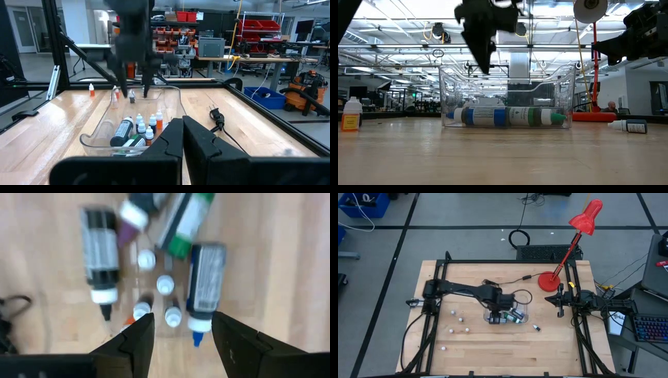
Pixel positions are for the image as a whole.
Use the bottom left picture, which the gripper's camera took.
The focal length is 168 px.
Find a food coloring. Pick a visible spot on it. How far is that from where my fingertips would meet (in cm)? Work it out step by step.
Where the fingertips would meet: at (182, 316), depth ≈ 11.0 cm
Food coloring: at (166, 286), depth ≈ 17.6 cm
Forward = object depth - fingertip depth = 17.6 - 11.0 = 6.6 cm
Right of the fingertips ≈ -1.0 cm
Down from the fingertips ≈ -2.1 cm
Total distance = sqrt(forward^2 + right^2 + down^2) = sqrt(6.6^2 + (-1.0)^2 + (-2.1)^2) = 7.0 cm
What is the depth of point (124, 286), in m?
0.204
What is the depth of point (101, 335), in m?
0.219
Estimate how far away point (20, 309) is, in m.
0.210
